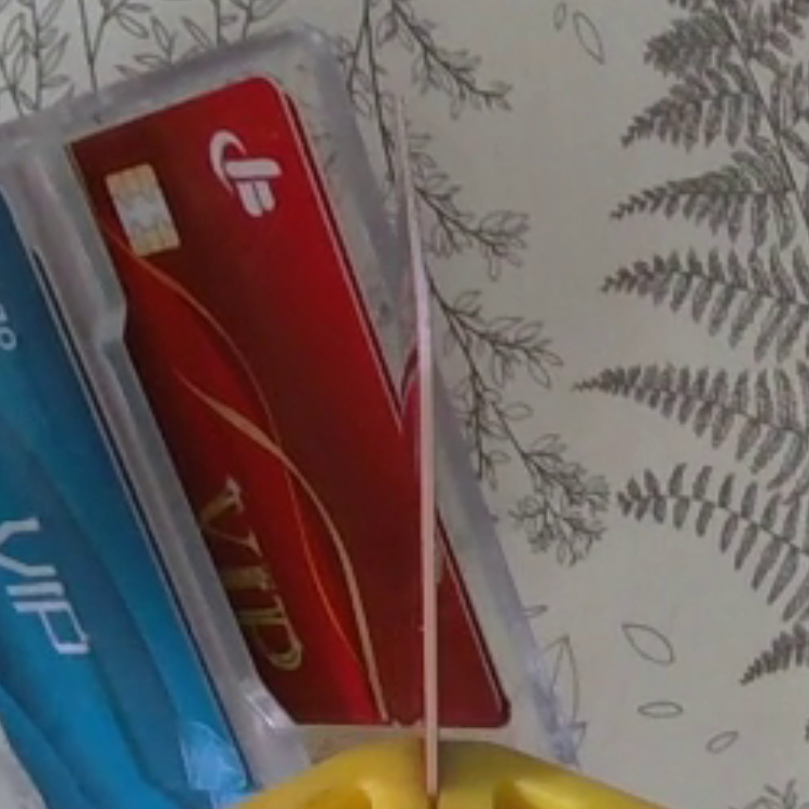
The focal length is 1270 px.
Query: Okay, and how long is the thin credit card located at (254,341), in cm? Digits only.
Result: 7.4
